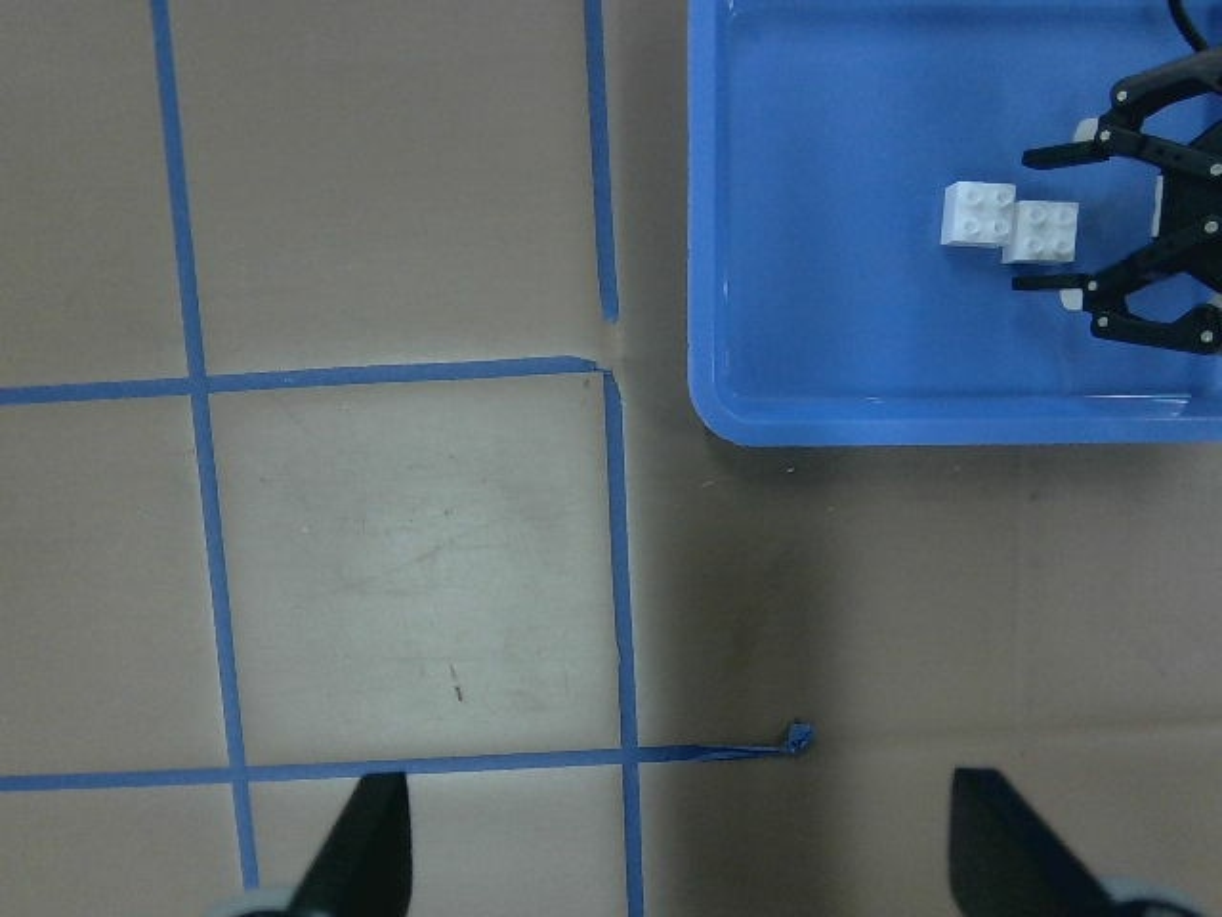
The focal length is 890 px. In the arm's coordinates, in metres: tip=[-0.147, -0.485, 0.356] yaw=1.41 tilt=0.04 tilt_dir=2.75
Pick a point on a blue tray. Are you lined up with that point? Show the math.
Blue tray: pixel (842, 329)
Going straight down, the gripper lands at: (637, 510)
Gap right in the image ~ 0.120 m
Gap up in the image ~ 0.103 m
Image right, in the arm's axes = (cos(yaw), sin(yaw)) = (cos(1.41), sin(1.41)) = (0.160, 0.987)
Image up, in the arm's axes = (-sin(yaw), cos(yaw)) = (-0.987, 0.160)
Move = gap right * image right + gap up * image up = 0.120 * (0.160, 0.987) + 0.103 * (-0.987, 0.160) = (-0.082, 0.135) m
Target = tip + move = (-0.147, -0.485) + (-0.082, 0.135) = (-0.229, -0.350) m
Distance to move = sqrt((-0.082)**2 + 0.135**2) = 0.158 m
Lined up (within 0.02 m)? 0.158 >= 0.02, so no
